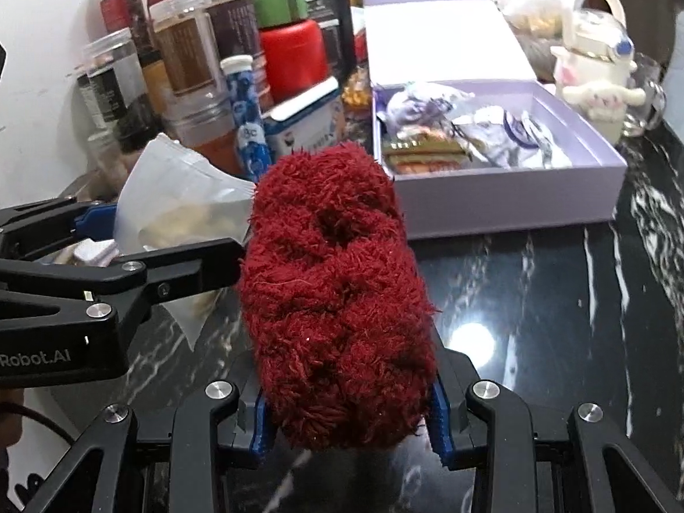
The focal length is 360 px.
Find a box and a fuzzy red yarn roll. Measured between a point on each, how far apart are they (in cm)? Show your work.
Box: pixel (477, 200), depth: about 26.7 cm
Fuzzy red yarn roll: pixel (338, 310), depth: about 7.8 cm
Gap across the image: about 10.8 cm
Depth gap = 26.7 - 7.8 = 18.9 cm
Distance = sqrt(gap across the image^2 + depth gap^2) = sqrt(10.8^2 + 18.9^2) = 21.8 cm
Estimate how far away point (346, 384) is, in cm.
7.0
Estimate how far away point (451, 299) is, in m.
0.240
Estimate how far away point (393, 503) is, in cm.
14.2
